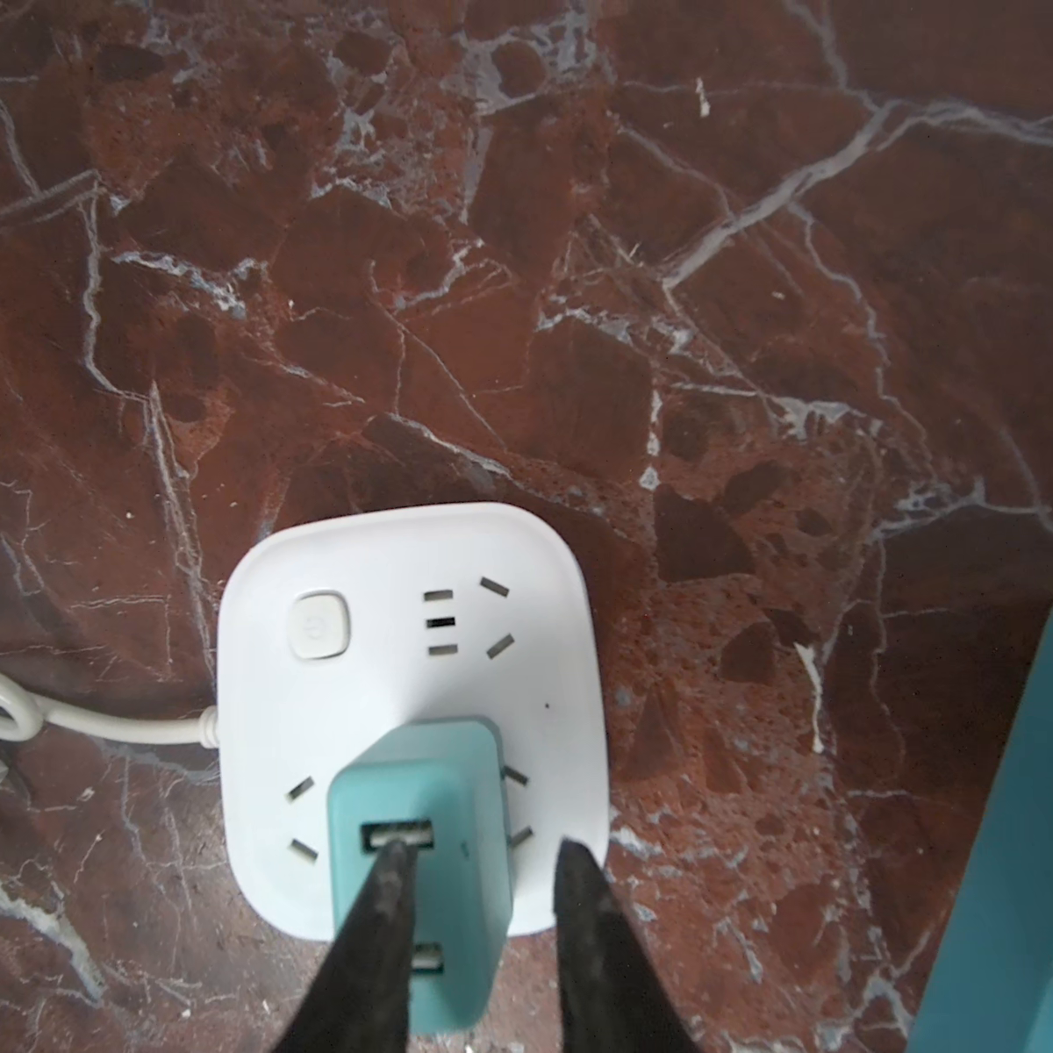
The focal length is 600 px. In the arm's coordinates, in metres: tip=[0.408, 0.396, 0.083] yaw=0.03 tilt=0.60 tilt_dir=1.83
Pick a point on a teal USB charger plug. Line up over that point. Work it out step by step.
Teal USB charger plug: pixel (419, 775)
Where the gripper would land: (474, 858)
Error right in the image ≈ -0.010 m
Error up in the image ≈ 0.012 m
Image right, in the arm's axes = (cos(yaw), sin(yaw)) = (cos(0.03), sin(0.03)) = (1.000, 0.030)
Image up, in the arm's axes = (-sin(yaw), cos(yaw)) = (-0.030, 1.000)
Move = error right × image right + error up × image up = -0.010 × (1.000, 0.030) + 0.012 × (-0.030, 1.000) = (-0.010, 0.012) m
Target = tip + move = (0.408, 0.396) + (-0.010, 0.012) = (0.398, 0.408) m
Distance to move = √((-0.010)² + 0.012²) = 0.016 m
Lined up to begin with (within 0.02 m)? 0.016 < 0.02, so yes
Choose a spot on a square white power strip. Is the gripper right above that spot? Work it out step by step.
Square white power strip: pixel (369, 564)
Where the gripper would land: (474, 858)
Error right in the image ≈ -0.035 m
Error up in the image ≈ 0.049 m
Image right, in the arm's axes = (cos(yaw), sin(yaw)) = (cos(0.03), sin(0.03)) = (1.000, 0.030)
Image up, in the arm's axes = (-sin(yaw), cos(yaw)) = (-0.030, 1.000)
Move = error right × image right + error up × image up = -0.035 × (1.000, 0.030) + 0.049 × (-0.030, 1.000) = (-0.036, 0.048) m
Target = tip + move = (0.408, 0.396) + (-0.036, 0.048) = (0.372, 0.444) m
Distance to move = √((-0.036)² + 0.048²) = 0.060 m
Lined up (within 0.02 m)? 0.060 ≥ 0.02, so no
